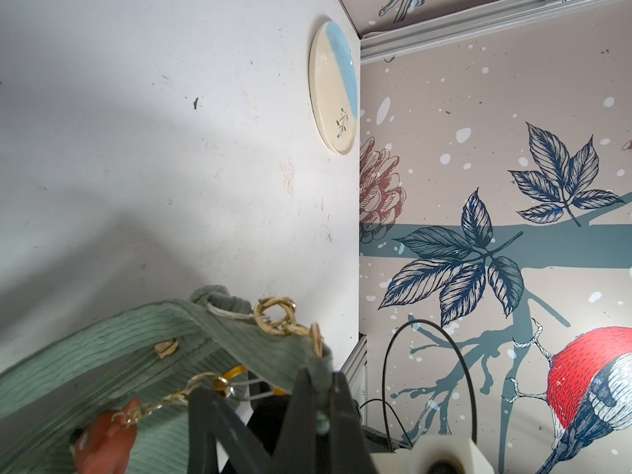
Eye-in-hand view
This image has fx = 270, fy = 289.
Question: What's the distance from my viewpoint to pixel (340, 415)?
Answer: 7.3 cm

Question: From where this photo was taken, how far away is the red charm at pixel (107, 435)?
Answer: 14.6 cm

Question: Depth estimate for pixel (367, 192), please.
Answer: 73.6 cm

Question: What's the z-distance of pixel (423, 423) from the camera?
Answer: 73.0 cm

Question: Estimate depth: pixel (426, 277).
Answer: 68.7 cm

